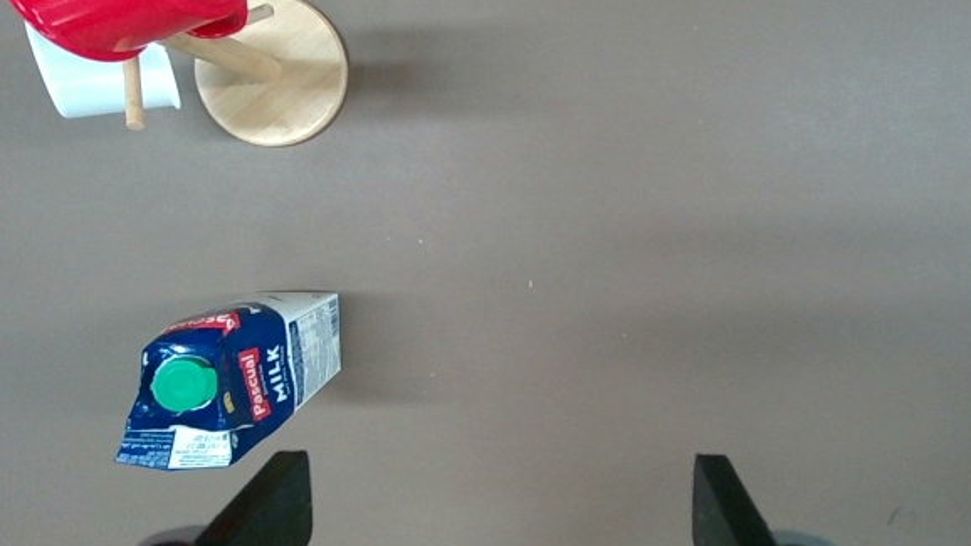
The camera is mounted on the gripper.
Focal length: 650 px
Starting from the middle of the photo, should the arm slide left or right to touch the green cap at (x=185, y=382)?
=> Left.
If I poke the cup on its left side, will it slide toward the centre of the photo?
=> Yes.
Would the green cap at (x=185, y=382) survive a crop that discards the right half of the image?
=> Yes.
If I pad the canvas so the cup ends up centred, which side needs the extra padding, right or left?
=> Left.
